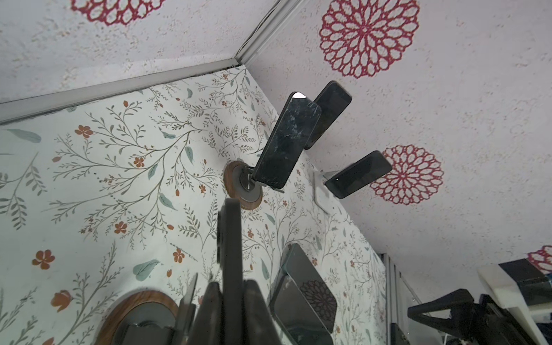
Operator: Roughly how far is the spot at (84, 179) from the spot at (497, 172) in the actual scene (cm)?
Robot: ~83.6 cm
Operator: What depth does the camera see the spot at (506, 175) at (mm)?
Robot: ~645 mm
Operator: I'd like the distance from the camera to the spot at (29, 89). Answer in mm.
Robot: ~236 mm
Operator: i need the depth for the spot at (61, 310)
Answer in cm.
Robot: ~19.1 cm
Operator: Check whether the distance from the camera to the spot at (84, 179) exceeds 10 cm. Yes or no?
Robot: Yes
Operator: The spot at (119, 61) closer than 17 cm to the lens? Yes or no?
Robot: No
